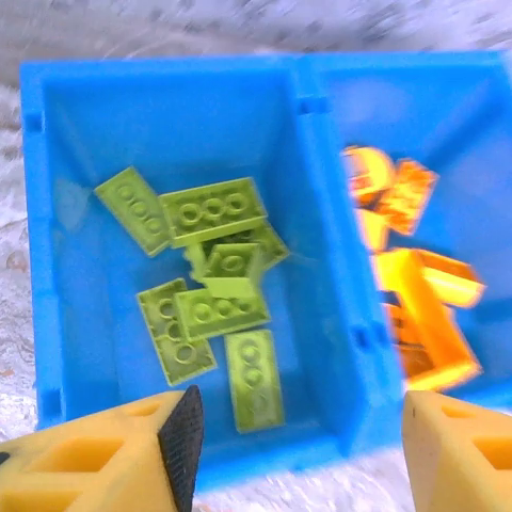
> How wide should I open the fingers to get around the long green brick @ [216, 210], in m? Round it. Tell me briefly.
Edge to edge, the long green brick @ [216, 210] spans 0.04 metres.
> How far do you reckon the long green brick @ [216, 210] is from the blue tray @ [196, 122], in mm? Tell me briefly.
The 3D distance between the long green brick @ [216, 210] and the blue tray @ [196, 122] comes to 59 millimetres.
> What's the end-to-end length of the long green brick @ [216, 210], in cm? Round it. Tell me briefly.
Judging from the image, the long green brick @ [216, 210] is about 6 centimetres long.
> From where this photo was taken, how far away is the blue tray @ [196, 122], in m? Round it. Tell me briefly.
Seen from the camera, the blue tray @ [196, 122] lies at a depth of 0.27 metres.
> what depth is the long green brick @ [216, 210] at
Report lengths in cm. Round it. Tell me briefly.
Measured from the camera, the long green brick @ [216, 210] is 28 centimetres away.
